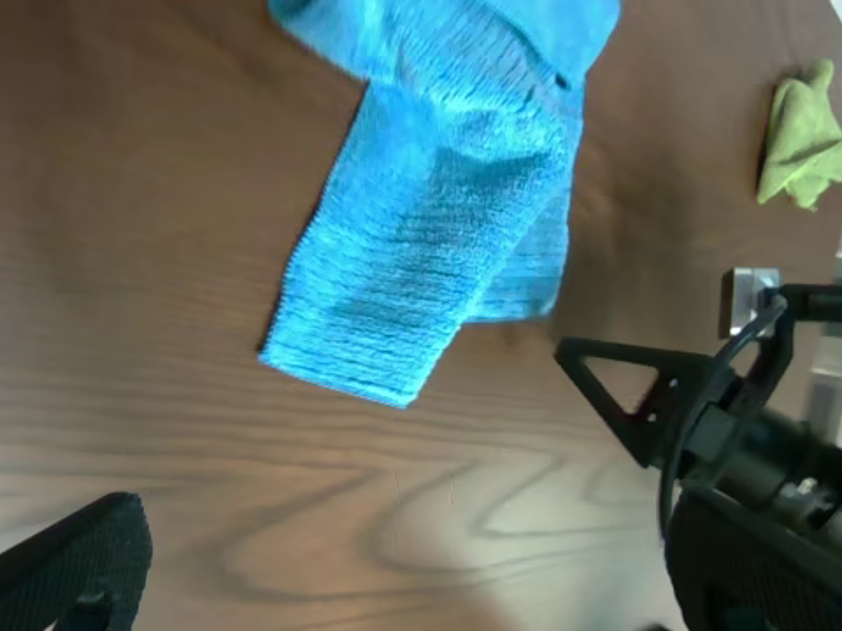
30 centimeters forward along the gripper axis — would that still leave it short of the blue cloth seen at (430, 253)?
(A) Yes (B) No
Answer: B
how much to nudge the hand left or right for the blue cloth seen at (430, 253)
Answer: 1.7 centimeters to the right
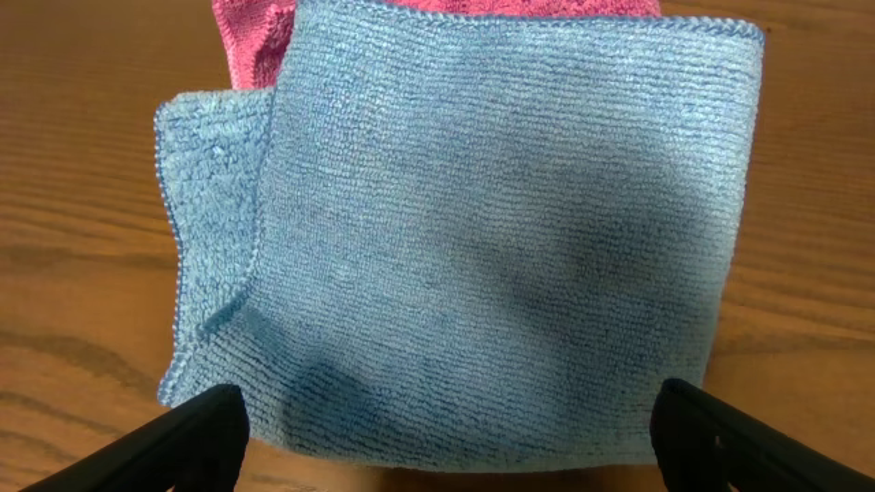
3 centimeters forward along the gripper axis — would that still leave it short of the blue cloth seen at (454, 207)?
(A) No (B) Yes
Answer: B
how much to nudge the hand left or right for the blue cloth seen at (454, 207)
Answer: 0.5 centimeters to the right
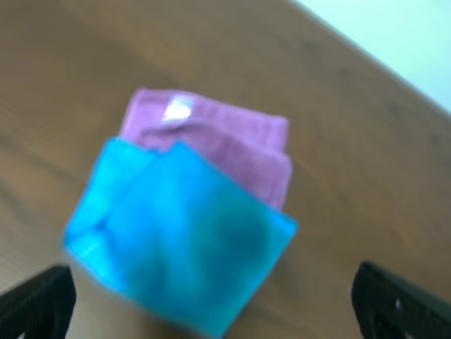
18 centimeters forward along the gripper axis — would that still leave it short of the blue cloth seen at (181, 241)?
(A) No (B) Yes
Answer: A
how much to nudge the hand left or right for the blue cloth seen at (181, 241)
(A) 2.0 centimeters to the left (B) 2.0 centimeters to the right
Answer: A
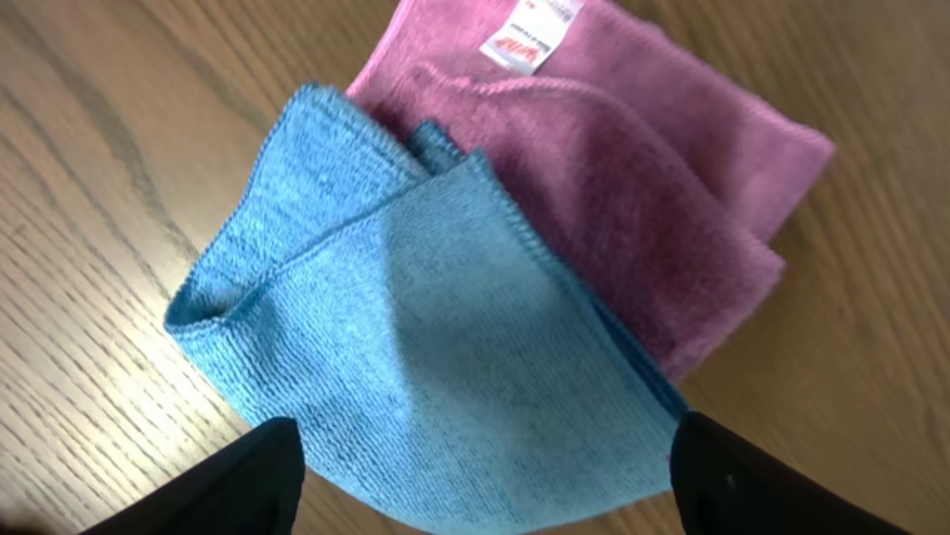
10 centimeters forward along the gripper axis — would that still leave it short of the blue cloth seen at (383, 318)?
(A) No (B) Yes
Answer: A
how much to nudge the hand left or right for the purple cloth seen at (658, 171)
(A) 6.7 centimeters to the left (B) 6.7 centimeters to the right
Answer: B
